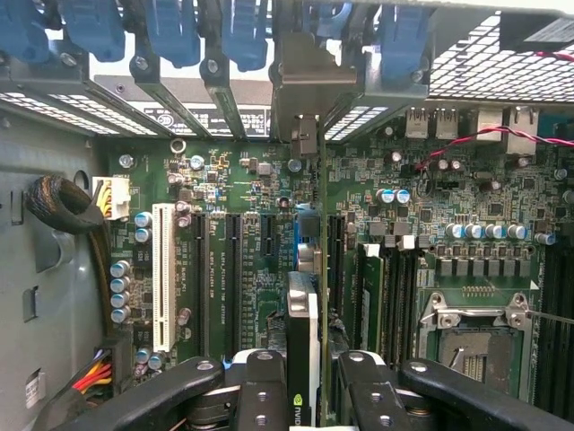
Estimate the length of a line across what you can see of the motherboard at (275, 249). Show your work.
True size: about 27.1 cm
Edge pixels: (113, 242), (542, 262)
Size in pixels = sqrt((542 - 113)^2 + (262 - 242)^2) = 429 px
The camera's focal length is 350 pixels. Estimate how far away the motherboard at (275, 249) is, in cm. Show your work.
Depth = focal length * true size / size in pixels = 350 * 27.1 / 429 = 22.1 cm
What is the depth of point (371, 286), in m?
0.20
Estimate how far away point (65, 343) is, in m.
0.18
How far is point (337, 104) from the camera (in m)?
0.13
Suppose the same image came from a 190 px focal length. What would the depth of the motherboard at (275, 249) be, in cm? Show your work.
Depth = focal length * true size / size in pixels = 190 * 27.1 / 429 = 12.0 cm
